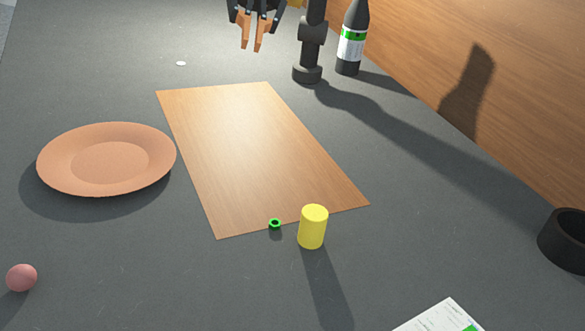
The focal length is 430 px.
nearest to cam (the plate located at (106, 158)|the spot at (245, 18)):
The spot at (245, 18)
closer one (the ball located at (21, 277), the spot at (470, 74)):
The ball located at (21, 277)
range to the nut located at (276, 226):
0.605 metres
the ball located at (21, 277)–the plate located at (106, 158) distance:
0.256 metres
